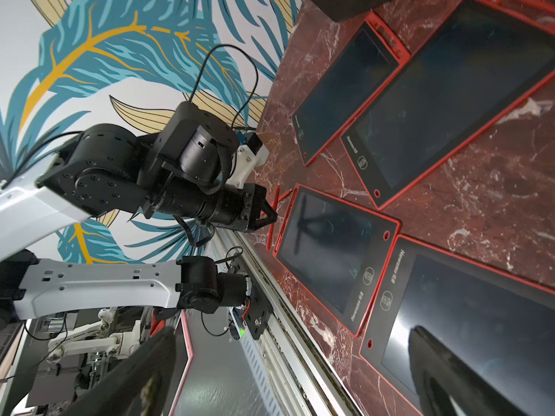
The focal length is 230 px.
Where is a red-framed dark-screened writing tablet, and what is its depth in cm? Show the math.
Position in the image: (335, 239)
Edge pixels: (313, 295), (349, 202)
Apparent span = √((349 - 313)² + (295 - 202)²) = 100 px
Physical span ≈ 14.3 cm
Distance = focal length × physical span / apparent span = 230 × 14.3 / 100 = 32.9 cm
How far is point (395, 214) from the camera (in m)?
0.285
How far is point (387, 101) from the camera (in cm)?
32.4
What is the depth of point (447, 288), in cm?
22.4
